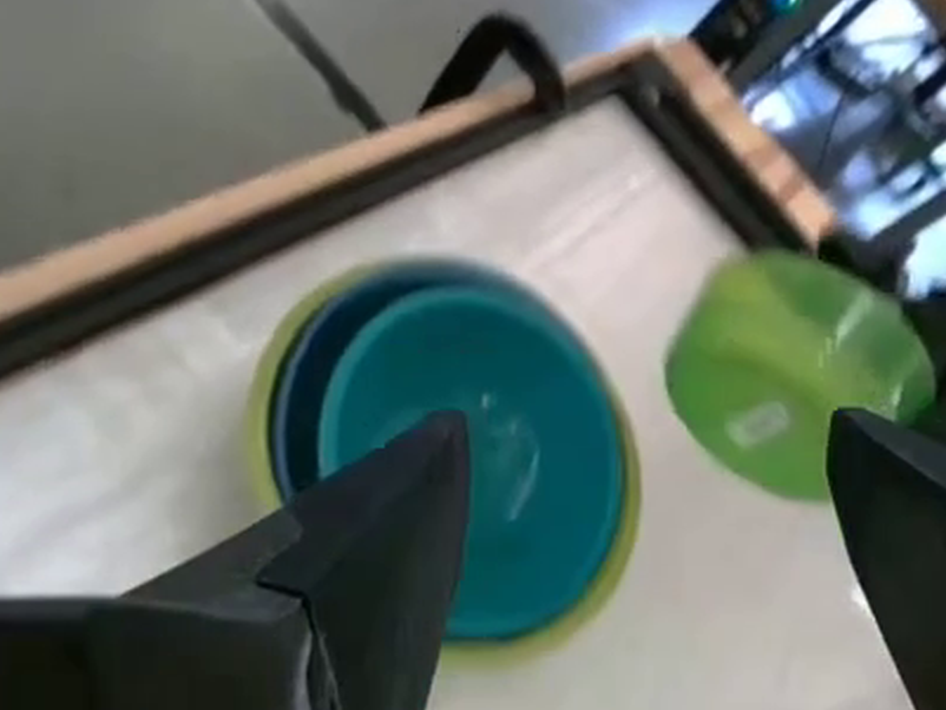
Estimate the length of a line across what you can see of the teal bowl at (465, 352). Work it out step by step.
Real size ≈ 15.1 cm
Edges: (381, 312), (586, 589)
Size in the image = sqrt((586 - 381)^2 + (589 - 312)^2) = 345 px
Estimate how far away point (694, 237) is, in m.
0.683
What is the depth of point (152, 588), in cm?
6.0
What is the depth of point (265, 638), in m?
0.052
